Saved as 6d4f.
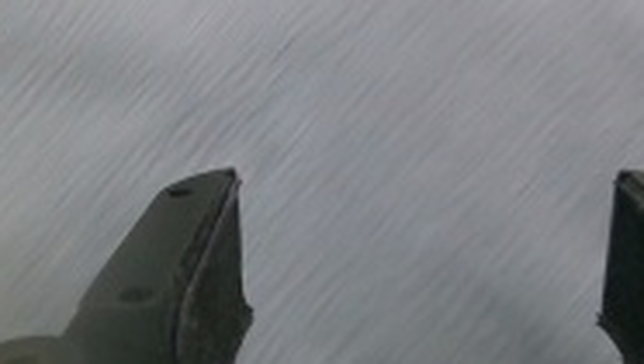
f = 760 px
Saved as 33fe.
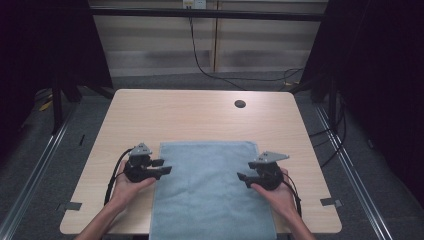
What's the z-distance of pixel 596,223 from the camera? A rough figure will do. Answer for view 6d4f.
15 cm

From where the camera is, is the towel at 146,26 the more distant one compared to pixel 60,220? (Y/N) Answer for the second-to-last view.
Y

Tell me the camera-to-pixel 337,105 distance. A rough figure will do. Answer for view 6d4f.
17 cm

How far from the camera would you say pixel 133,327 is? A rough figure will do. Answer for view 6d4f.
7 cm

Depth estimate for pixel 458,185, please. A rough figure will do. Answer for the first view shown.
16 cm

